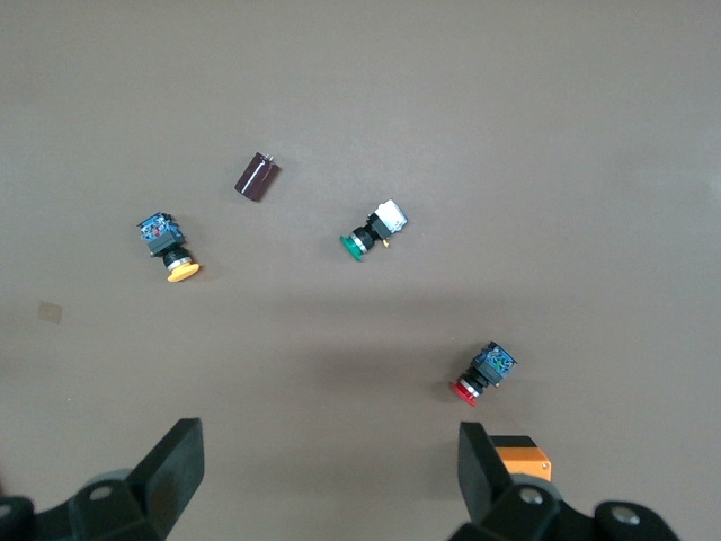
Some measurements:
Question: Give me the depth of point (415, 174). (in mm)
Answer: 526 mm.

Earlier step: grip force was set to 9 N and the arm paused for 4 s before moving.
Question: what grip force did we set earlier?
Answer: 9 N

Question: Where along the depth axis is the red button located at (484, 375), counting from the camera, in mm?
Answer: It's 525 mm away.

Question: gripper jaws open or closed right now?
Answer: Open

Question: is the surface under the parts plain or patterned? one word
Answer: Plain

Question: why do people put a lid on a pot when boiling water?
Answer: The lid traps heat, so the water boils faster and uses less energy.

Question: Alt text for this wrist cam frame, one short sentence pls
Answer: Small electrical parts lie scattered on a plain grey surface below an open robot gripper.

